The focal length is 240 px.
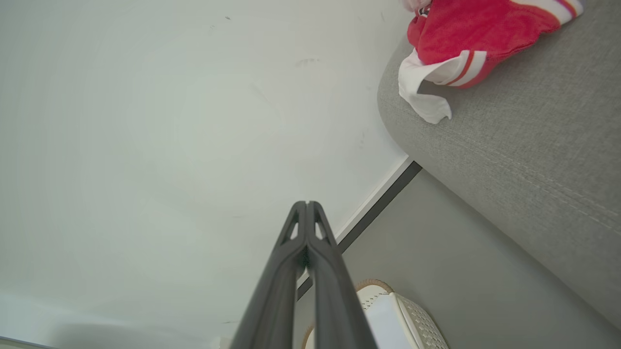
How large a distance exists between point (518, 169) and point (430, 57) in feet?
0.44

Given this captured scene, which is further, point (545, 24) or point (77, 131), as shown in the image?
point (77, 131)

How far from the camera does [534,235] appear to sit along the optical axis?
0.18m

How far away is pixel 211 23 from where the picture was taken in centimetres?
43.1

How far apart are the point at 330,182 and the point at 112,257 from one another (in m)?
0.67

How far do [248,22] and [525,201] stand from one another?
50.9cm

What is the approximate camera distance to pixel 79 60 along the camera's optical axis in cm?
42.1

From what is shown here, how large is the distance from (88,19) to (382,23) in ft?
1.81

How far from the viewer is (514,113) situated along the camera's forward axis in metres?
0.18

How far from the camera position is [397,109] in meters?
0.34

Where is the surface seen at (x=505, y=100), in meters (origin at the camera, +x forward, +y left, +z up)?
(0.184, -0.159, 0.075)

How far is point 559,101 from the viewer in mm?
148

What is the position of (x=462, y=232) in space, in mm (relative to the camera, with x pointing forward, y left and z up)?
(509, -335, -87)

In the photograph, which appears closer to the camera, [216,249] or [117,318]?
[216,249]

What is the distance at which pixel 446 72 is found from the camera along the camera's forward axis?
18.2 cm

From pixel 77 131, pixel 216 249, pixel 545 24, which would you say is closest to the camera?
pixel 545 24

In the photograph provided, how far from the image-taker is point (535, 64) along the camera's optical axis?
0.17m

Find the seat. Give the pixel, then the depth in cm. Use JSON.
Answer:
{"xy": [523, 145], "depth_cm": 17.0}
